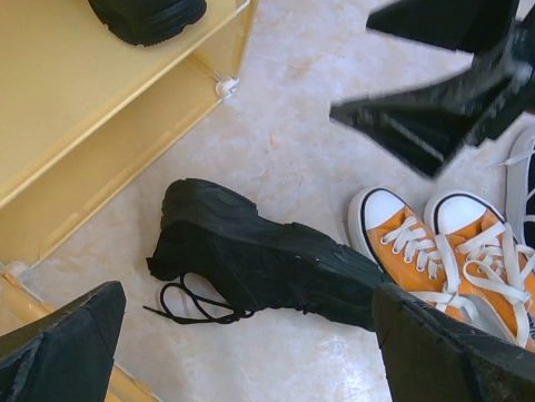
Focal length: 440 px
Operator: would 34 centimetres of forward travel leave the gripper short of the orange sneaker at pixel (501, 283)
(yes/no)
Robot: no
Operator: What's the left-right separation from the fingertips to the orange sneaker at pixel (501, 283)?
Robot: right 275 millimetres
